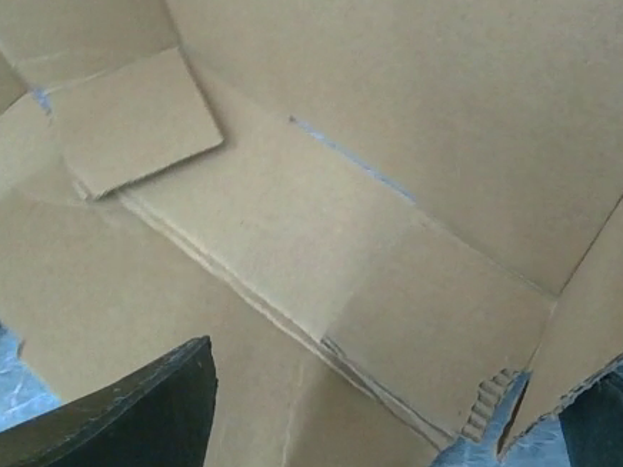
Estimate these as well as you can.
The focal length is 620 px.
What is the remaining forward travel for the fingers to reach the cardboard located at column 609, row 100? [mm] Format: JSON
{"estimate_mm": 28}
left or right for the cardboard located at column 609, row 100
Format: JSON
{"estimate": "right"}
